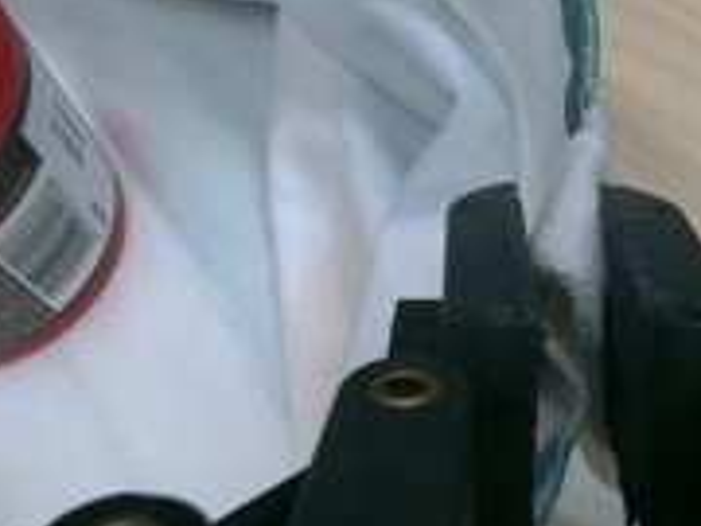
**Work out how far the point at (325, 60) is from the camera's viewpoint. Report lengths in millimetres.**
200

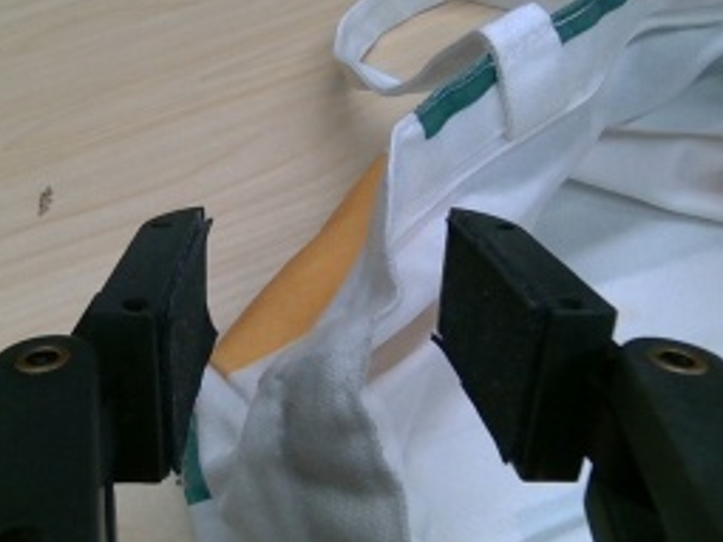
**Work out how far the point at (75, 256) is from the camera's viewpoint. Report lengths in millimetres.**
240

